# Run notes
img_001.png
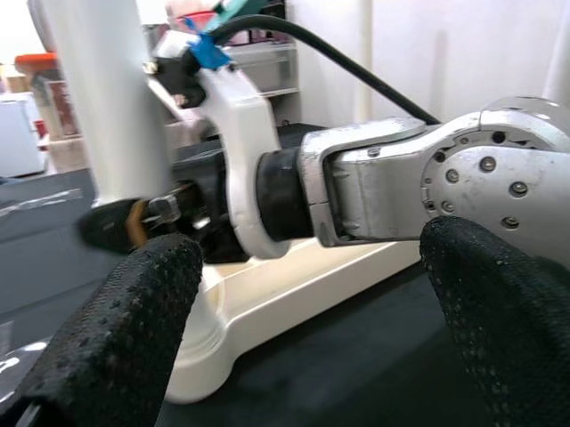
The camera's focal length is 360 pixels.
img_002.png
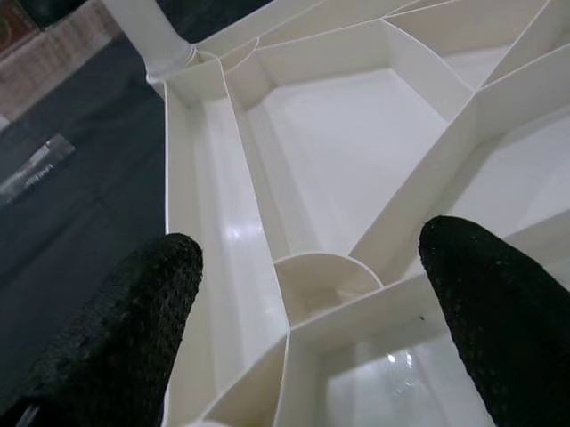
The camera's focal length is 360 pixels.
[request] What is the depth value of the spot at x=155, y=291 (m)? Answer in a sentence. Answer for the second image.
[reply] Looking through the camera, the spot at x=155, y=291 is about 0.073m away.
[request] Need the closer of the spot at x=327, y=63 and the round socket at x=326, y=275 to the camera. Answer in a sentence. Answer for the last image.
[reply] Between the spot at x=327, y=63 and the round socket at x=326, y=275, the lens is nearest to the round socket at x=326, y=275.
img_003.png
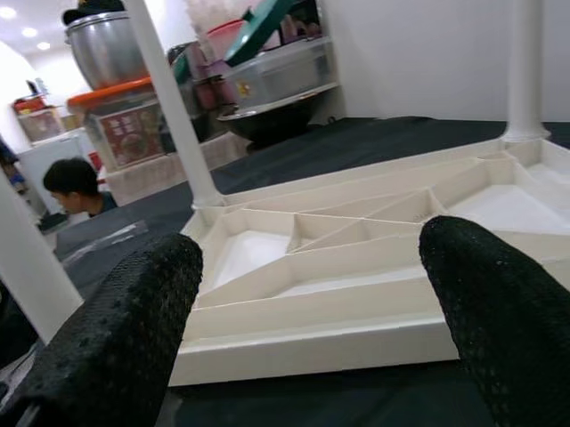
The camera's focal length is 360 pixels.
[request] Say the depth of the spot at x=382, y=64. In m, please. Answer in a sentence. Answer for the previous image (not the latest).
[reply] The range from the camera to the spot at x=382, y=64 is 0.242m.
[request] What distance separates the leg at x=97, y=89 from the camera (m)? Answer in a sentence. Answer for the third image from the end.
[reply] The distance from the camera to the leg at x=97, y=89 is 0.187m.
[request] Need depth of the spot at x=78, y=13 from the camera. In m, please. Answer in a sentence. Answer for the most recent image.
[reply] As far as I can tell, the spot at x=78, y=13 is 1.180m from the camera.
